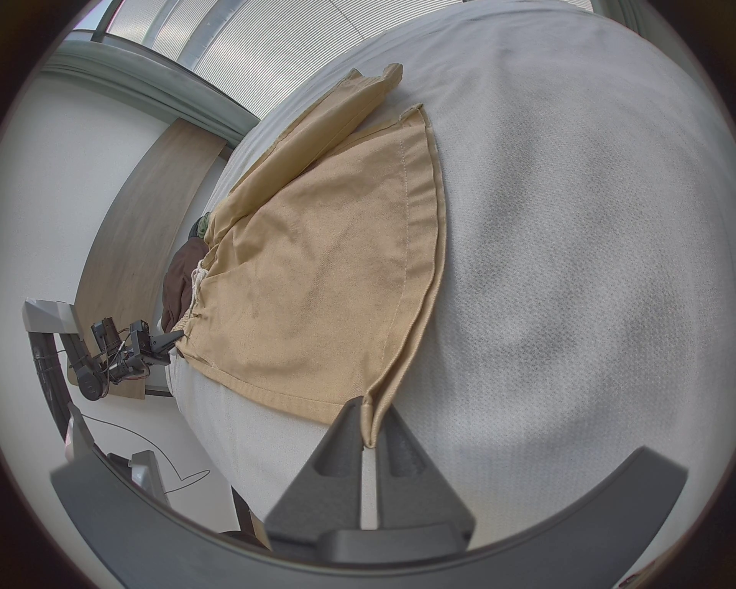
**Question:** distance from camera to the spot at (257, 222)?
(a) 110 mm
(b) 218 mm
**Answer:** (b)

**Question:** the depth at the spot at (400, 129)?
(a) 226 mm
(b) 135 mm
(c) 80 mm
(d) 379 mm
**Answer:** (b)

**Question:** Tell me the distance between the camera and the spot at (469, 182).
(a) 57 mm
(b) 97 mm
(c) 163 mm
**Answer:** (b)

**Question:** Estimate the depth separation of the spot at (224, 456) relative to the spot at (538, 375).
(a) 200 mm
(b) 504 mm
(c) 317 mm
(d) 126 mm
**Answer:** (d)

